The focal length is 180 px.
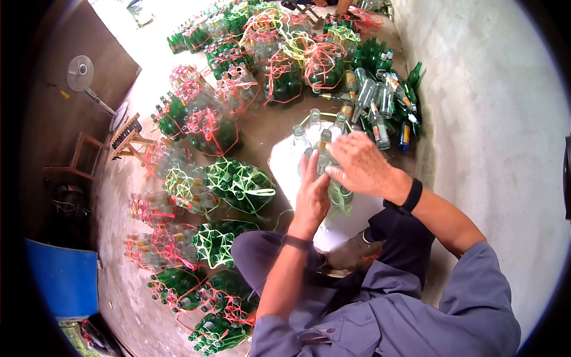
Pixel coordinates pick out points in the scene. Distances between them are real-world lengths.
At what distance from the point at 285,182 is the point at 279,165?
0.072 metres

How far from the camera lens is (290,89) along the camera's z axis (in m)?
0.899

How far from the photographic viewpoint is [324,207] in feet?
1.259

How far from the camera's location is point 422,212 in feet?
0.829

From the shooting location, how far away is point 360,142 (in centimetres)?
32.2

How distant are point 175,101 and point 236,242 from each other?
108.1cm

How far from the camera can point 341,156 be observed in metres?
0.317

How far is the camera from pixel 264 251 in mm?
407

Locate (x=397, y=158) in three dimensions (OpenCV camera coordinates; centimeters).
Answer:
(54.1, -10.8, 89.0)

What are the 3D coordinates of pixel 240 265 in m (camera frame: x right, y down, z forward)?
(-0.135, 0.205, 0.384)

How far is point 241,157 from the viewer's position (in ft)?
3.153

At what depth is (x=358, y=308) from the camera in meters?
0.323

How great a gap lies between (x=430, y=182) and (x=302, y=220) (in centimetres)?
67.6

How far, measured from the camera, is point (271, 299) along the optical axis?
1.051 ft

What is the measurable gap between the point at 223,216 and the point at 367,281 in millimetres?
716

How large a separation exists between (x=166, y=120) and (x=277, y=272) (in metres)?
1.085

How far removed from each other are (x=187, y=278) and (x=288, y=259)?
70.3 cm

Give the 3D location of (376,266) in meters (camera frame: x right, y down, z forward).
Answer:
(0.197, 0.220, 0.394)
